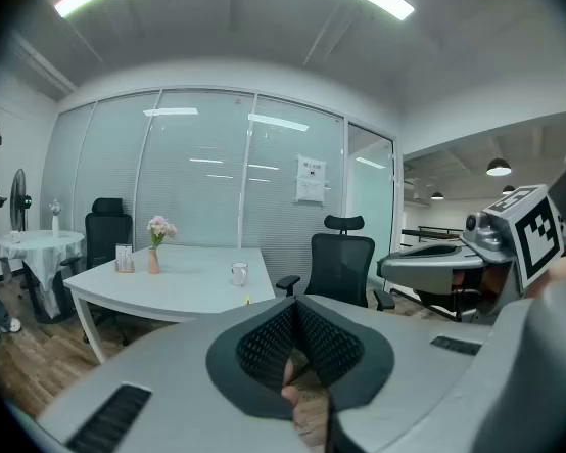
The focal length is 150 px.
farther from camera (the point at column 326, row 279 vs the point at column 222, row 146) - The point at column 222, row 146
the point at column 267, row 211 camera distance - 5.0 ft
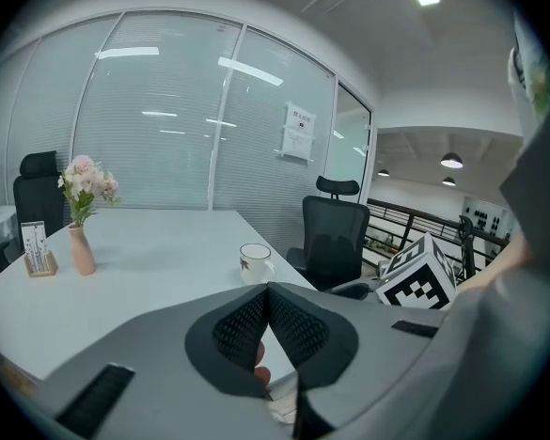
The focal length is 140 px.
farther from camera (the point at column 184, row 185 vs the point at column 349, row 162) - The point at column 349, row 162
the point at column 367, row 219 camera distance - 3.3 ft
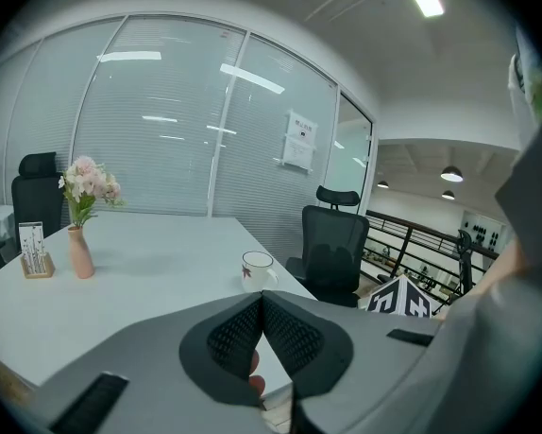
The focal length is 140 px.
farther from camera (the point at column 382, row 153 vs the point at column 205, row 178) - The point at column 382, row 153
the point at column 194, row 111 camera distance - 2.5 ft
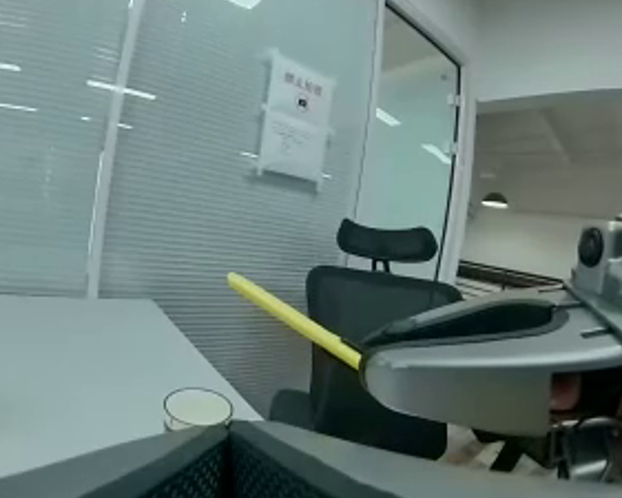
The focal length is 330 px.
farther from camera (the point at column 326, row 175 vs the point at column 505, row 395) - The point at column 326, row 175
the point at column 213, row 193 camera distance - 3.7 ft
